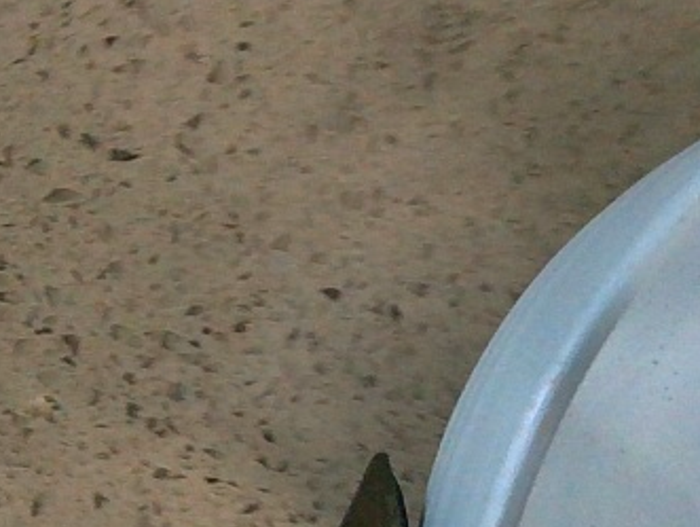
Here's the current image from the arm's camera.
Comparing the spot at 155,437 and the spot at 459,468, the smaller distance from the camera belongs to the spot at 459,468.
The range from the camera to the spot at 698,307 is 13.8 centimetres.
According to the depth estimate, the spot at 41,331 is 12.3 centimetres from the camera.
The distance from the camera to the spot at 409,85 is 14.7 centimetres.
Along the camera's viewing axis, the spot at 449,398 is 14.2 centimetres out.
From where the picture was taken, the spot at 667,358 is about 13.9 centimetres away.
